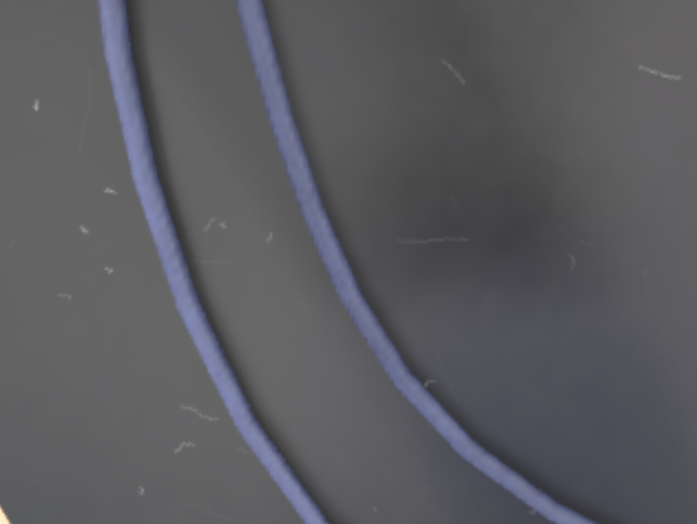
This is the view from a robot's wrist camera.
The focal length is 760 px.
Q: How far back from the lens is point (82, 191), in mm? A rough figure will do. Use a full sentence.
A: The camera sees point (82, 191) at a depth of 246 millimeters.
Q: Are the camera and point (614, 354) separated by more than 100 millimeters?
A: yes
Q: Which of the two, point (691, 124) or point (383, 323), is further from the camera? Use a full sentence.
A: Between point (691, 124) and point (383, 323), the object deeper in the scene is point (383, 323).
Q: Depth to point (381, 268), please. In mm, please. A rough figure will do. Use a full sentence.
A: Measured from the camera, point (381, 268) is 236 millimeters away.
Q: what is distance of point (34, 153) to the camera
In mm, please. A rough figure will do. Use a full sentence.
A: Relative to the camera, point (34, 153) sits at a depth of 245 millimeters.
